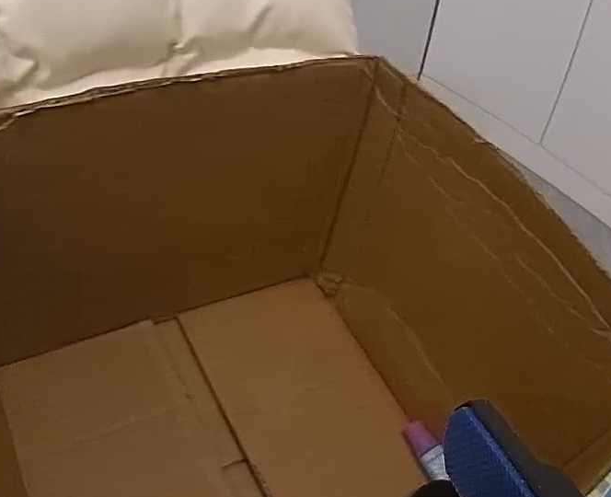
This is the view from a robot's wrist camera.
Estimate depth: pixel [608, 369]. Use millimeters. 266 mm
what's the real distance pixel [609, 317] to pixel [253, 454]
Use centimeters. 24.9 cm
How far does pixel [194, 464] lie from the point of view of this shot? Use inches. 14.2 in
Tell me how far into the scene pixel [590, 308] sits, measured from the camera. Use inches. 10.7 in
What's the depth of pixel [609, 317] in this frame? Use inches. 10.3 in
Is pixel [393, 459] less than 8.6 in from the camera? No
